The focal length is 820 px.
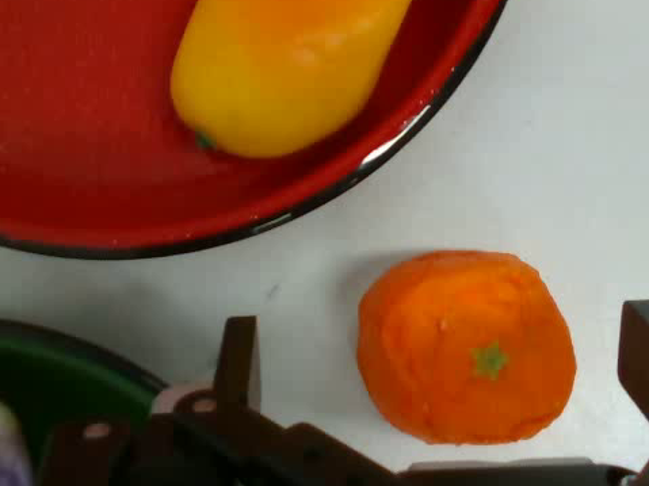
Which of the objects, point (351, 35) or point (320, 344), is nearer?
point (351, 35)

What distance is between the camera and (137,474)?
126mm

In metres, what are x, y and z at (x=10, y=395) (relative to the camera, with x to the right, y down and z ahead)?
(-0.090, 0.044, 0.236)

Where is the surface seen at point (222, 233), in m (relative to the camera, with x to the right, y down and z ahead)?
(-0.028, -0.003, 0.228)

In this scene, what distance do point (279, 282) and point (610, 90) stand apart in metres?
0.120

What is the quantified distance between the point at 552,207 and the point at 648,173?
1.24 inches

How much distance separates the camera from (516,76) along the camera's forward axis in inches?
10.24

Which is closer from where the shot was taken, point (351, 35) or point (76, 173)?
point (351, 35)

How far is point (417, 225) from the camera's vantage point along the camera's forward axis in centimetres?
25.8

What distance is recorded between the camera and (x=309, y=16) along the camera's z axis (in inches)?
8.29

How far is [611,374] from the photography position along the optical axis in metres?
0.257

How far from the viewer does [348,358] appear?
0.255 m

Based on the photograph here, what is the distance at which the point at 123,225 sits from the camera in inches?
8.99

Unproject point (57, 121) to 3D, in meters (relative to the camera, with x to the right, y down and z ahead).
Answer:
(-0.081, -0.037, 0.249)

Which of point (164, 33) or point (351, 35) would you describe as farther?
point (164, 33)

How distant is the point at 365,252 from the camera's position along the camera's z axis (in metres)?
0.257

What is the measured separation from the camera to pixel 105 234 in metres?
0.223

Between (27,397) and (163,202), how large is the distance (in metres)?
0.068

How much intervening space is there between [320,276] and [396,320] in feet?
0.160

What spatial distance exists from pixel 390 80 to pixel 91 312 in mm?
116

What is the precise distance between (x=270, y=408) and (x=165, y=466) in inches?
5.08
